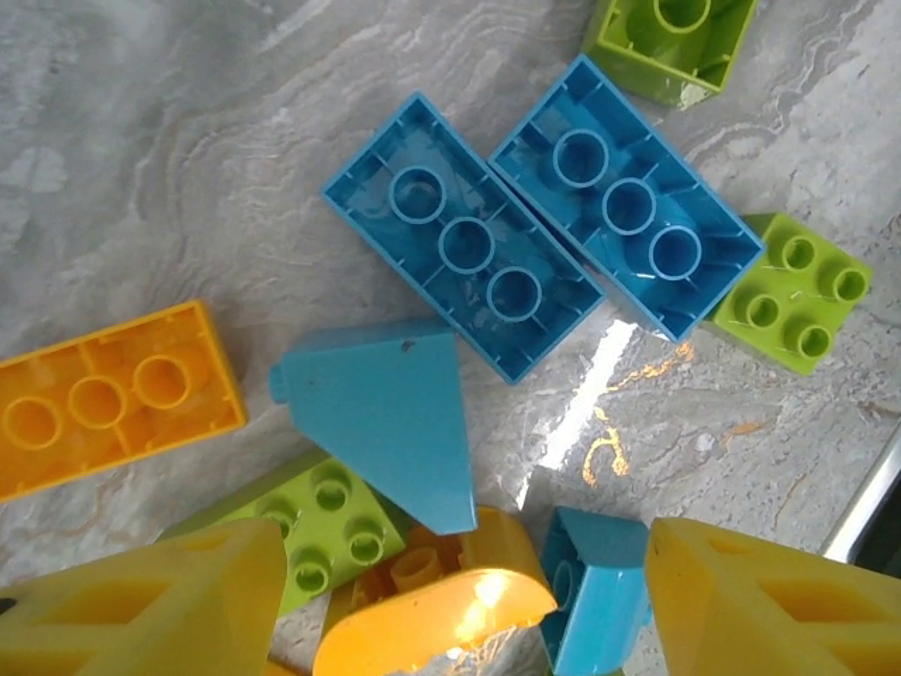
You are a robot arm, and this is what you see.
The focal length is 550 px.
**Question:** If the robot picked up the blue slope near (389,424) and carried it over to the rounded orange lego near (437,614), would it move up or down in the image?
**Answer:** Down

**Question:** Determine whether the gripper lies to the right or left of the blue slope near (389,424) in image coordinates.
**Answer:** Right

